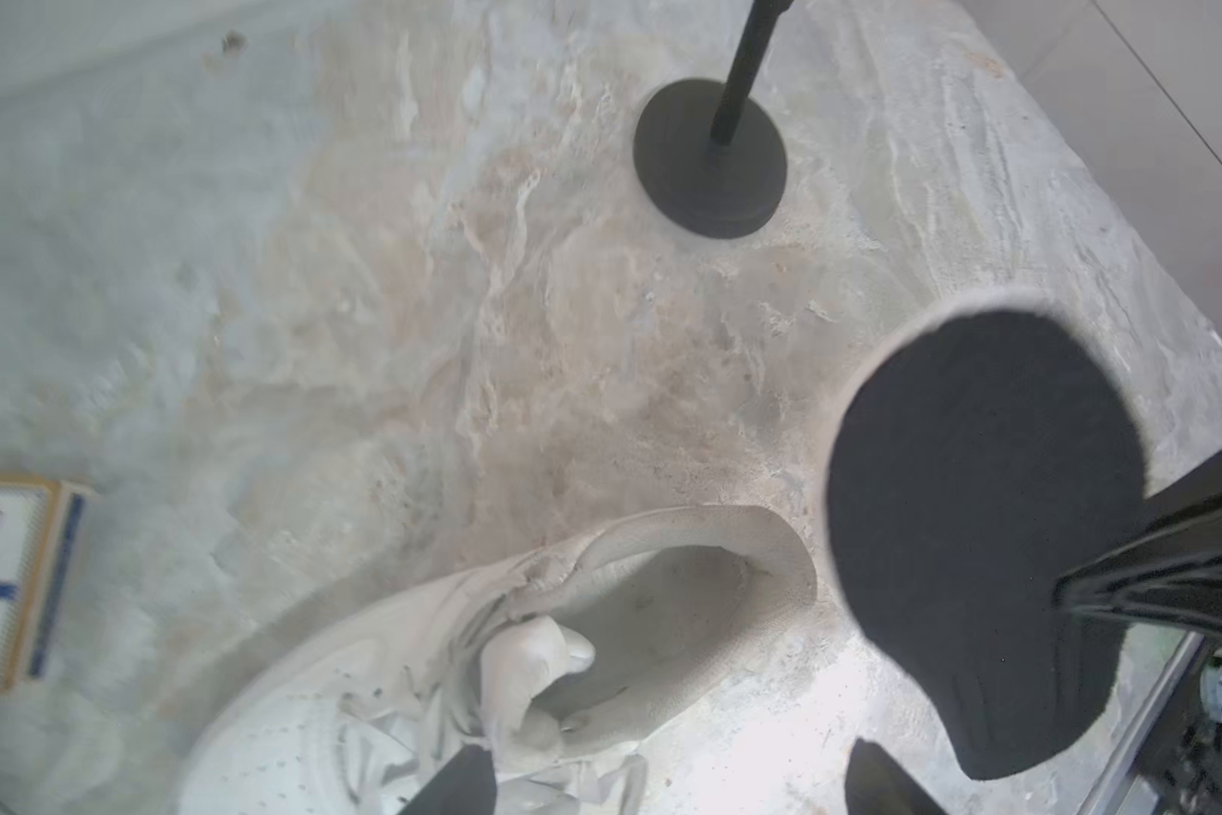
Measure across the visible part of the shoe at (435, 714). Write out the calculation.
True size ≈ 26.2 cm
Opposite edges: (178, 799), (814, 590)
Size in the image = √((814 - 178)² + (799 - 590)²) = 669 px
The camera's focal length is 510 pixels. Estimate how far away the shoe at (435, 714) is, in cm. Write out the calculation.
Depth = focal length × true size / size in the image = 510 × 26.2 / 669 = 20.0 cm
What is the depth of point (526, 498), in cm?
28.9
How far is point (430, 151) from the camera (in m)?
0.313
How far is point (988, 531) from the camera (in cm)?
14.3
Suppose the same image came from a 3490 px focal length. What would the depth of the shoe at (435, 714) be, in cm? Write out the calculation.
Depth = focal length × true size / size in the image = 3490 × 26.2 / 669 = 136.7 cm
